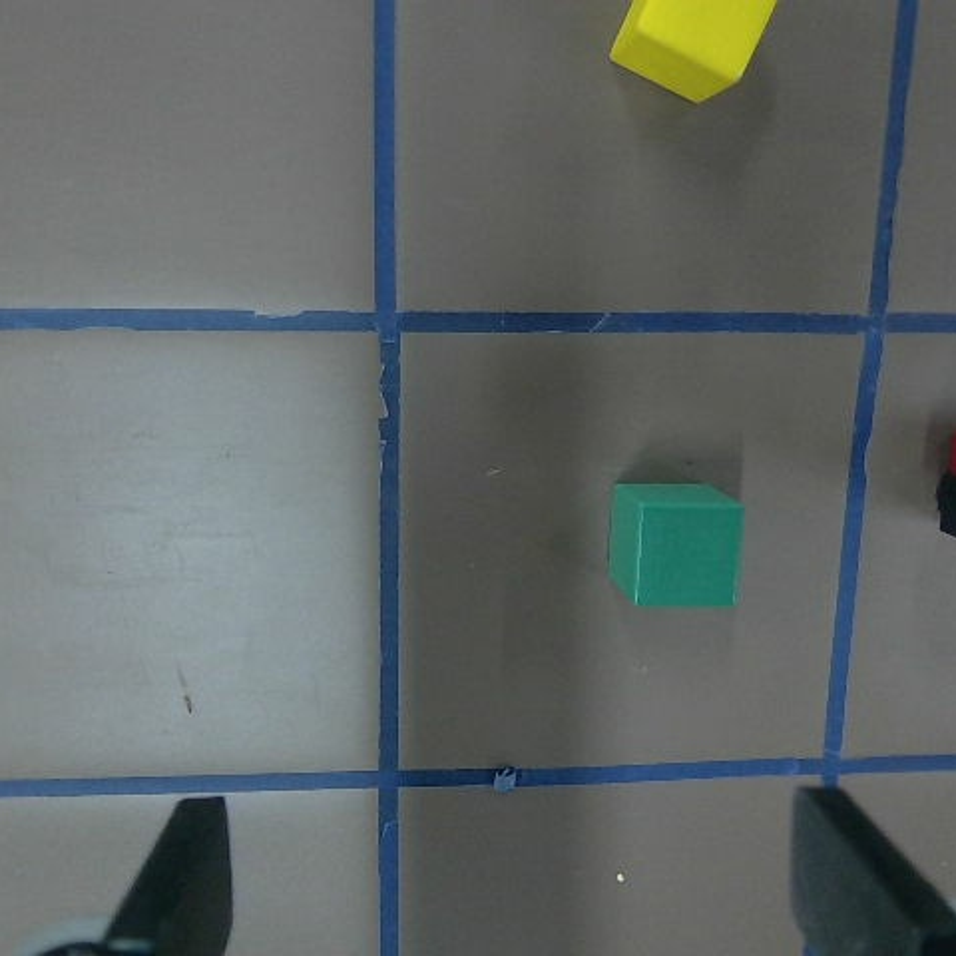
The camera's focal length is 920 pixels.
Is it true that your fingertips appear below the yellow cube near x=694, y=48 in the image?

Yes.

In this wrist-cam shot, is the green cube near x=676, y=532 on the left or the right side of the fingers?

That's right.

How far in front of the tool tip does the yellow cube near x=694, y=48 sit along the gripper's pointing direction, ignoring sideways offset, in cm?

I'd say 24.5 cm.

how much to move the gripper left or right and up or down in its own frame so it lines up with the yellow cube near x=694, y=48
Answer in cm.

It's 9.3 cm right and 20.9 cm up in the gripper's frame.

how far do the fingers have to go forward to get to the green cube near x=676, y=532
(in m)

The green cube near x=676, y=532 is 0.259 m ahead.

